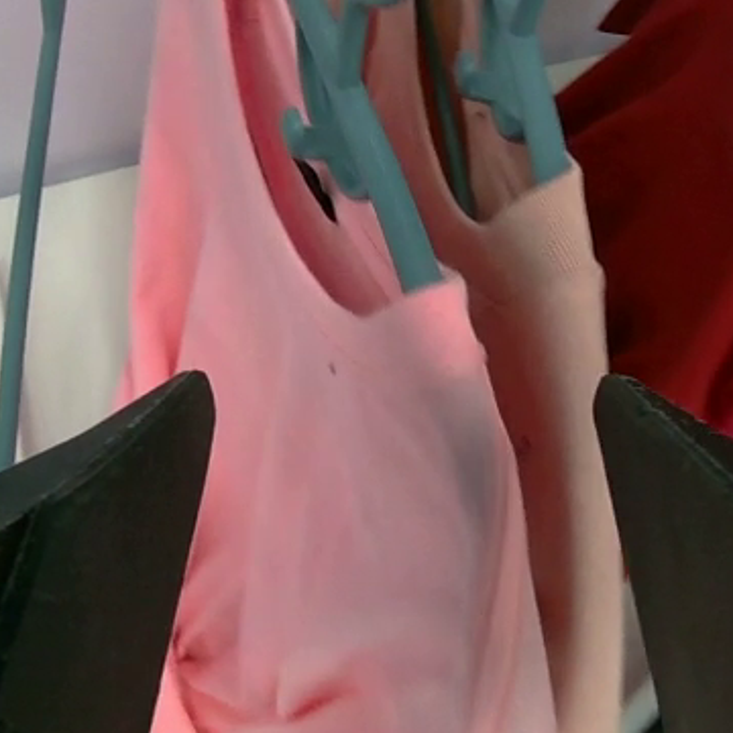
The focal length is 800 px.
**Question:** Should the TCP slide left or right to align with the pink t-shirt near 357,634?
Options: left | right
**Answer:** left

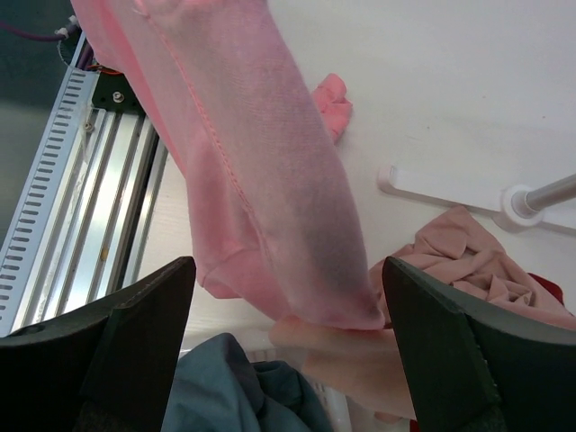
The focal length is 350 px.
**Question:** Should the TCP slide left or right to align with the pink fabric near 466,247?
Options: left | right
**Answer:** right

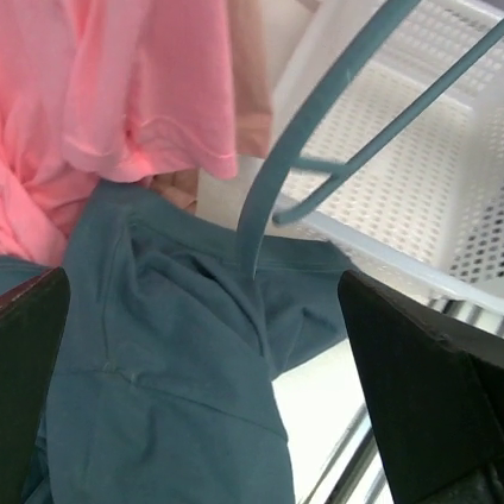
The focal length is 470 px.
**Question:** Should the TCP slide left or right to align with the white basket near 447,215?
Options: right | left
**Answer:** right

